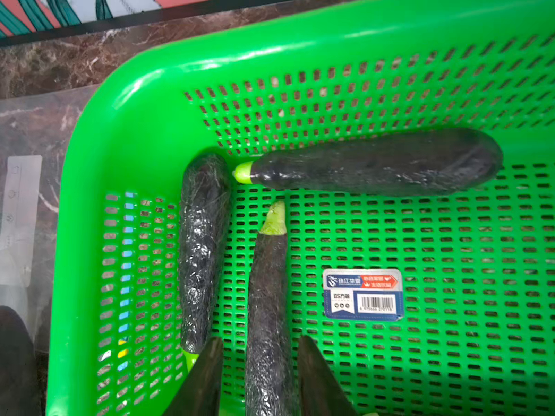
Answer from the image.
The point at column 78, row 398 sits 11 cm from the camera.
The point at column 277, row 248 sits 17 cm from the camera.
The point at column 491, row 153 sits 15 cm from the camera.
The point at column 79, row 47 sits 25 cm from the camera.
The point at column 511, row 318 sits 17 cm from the camera.
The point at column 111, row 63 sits 24 cm from the camera.
